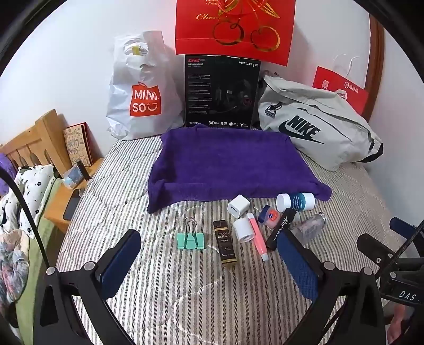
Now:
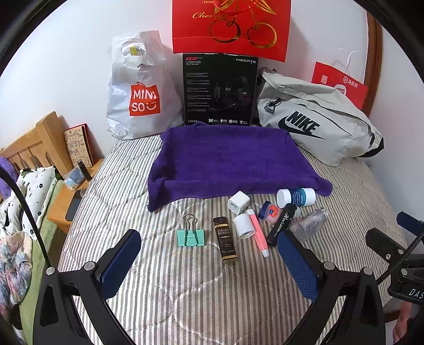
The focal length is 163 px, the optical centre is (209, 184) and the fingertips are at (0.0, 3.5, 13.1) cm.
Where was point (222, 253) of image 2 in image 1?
[222, 256]
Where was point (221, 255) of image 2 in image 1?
[221, 259]
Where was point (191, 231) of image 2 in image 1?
[190, 234]
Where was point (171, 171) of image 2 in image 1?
[172, 173]
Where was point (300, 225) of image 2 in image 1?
[300, 229]
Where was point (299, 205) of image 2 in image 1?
[298, 209]
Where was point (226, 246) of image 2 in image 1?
[226, 250]
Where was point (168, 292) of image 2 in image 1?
[168, 295]
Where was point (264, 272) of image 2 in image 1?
[263, 276]
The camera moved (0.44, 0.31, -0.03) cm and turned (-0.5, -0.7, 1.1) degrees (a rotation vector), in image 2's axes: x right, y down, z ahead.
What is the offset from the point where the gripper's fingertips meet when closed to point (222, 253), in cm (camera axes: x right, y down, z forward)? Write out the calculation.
Match in image 1: (222, 256)
Lens distortion: small
Without the rotation = (222, 256) rotated by (0.5, 0.7, -1.1) degrees = (225, 254)
Parallax in x = 225 - 222 = 3 px, too small to triangulate
Estimated depth: about 22.2 cm
Right of the camera: about 1.9 cm
Down from the camera: about 10.0 cm
From the fingertips = (right, down, depth) - fingertips = (1.9, 10.0, 22.2) - (0.0, 3.5, 13.1) = (1.9, 6.5, 9.1) cm
Between the fingers? no
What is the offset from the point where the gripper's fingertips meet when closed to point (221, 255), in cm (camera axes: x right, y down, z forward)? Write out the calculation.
Match in image 1: (221, 259)
Lens distortion: small
Without the rotation = (221, 259) rotated by (0.5, 0.7, -1.1) degrees = (224, 257)
Parallax in x = 224 - 221 = 3 px, too small to triangulate
Estimated depth: about 22.0 cm
Right of the camera: about 1.8 cm
Down from the camera: about 10.4 cm
From the fingertips = (right, down, depth) - fingertips = (1.8, 10.4, 22.0) - (0.0, 3.5, 13.1) = (1.8, 6.9, 8.9) cm
Between the fingers? no
